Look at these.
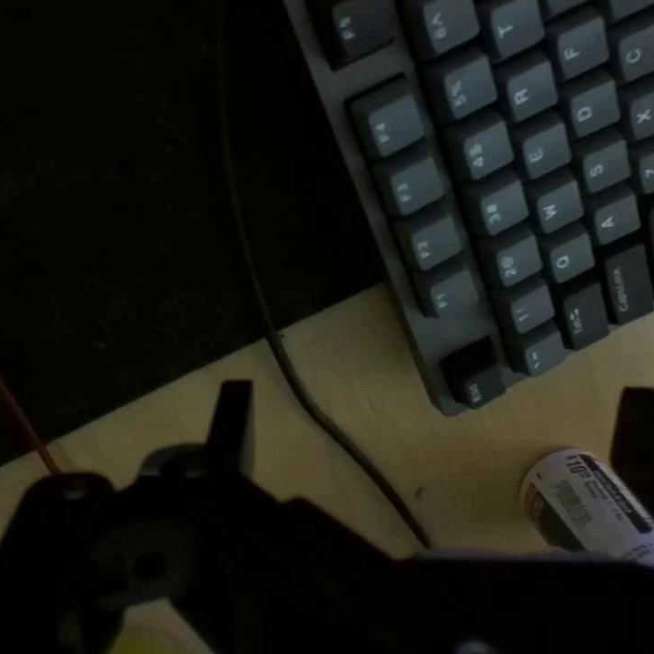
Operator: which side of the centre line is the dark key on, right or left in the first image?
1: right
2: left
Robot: 1: right
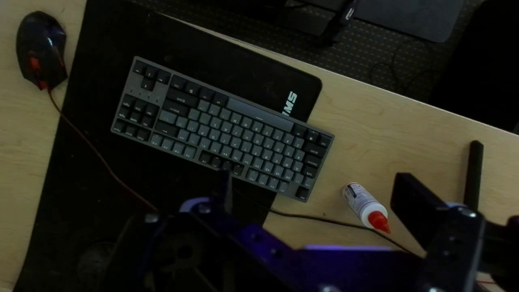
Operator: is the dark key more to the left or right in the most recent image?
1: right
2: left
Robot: 2: left
